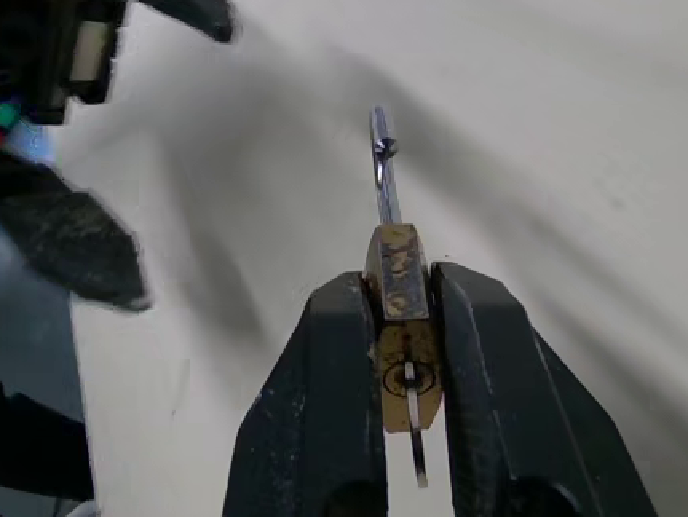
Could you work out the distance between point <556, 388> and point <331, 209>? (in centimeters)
12.6cm.
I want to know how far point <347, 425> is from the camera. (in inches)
2.6in.
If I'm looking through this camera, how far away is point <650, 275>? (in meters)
0.128m.
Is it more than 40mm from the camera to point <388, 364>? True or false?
True.
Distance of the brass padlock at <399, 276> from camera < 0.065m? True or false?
False.
